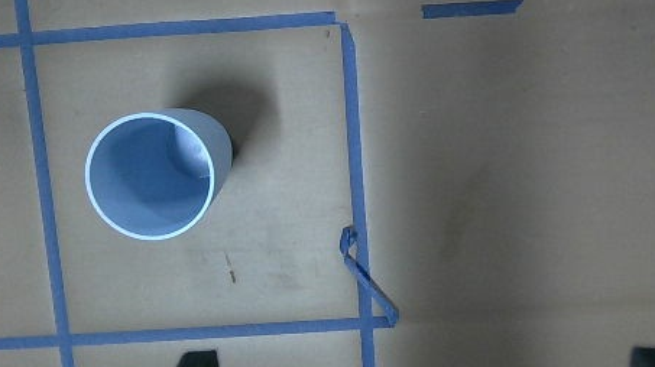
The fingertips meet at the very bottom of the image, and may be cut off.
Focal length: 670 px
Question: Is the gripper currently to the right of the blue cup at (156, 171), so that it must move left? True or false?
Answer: true

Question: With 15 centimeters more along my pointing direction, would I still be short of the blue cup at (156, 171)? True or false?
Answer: true

